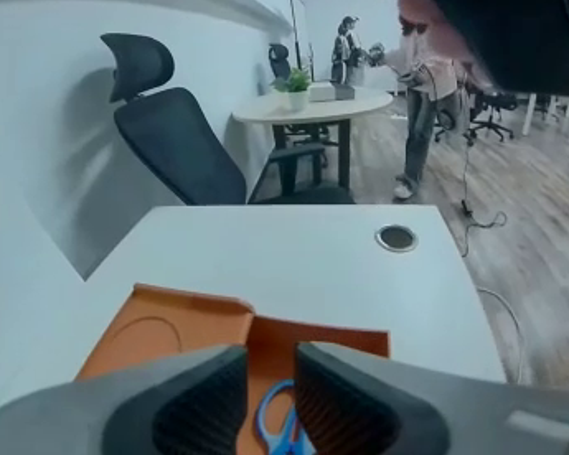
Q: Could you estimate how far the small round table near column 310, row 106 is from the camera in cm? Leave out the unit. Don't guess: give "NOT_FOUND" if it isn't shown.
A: 124.1
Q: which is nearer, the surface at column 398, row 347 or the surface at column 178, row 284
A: surface at column 398, row 347
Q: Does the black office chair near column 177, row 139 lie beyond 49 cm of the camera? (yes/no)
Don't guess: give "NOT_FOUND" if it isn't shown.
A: Yes
